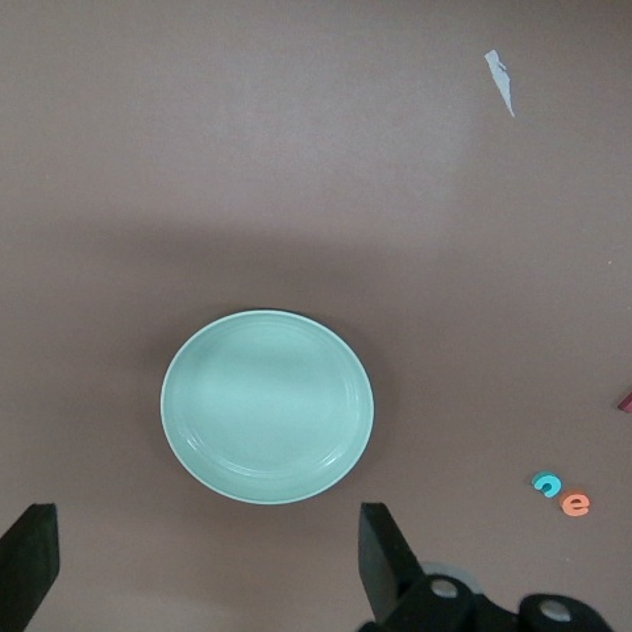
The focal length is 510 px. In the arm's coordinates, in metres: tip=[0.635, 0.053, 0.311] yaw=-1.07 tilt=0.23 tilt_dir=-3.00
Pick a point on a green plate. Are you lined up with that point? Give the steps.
Green plate: at (267, 407)
Going straight down, the gripper lands at: (259, 284)
Gap right in the image ≈ 0.008 m
Gap up in the image ≈ -0.119 m
Image right, in the arm's axes = (cos(yaw), sin(yaw)) = (cos(-1.07), sin(-1.07)) = (0.480, -0.877)
Image up, in the arm's axes = (-sin(yaw), cos(yaw)) = (0.877, 0.480)
Move = gap right × image right + gap up × image up = 0.008 × (0.480, -0.877) + (-0.119) × (0.877, 0.480) = (-0.101, -0.064) m
Target = tip + move = (0.635, 0.053) + (-0.101, -0.064) = (0.534, -0.011) m
Distance to move = √((-0.101)² + (-0.064)²) = 0.120 m
Lined up (within 0.02 m)? 0.120 ≥ 0.02, so no
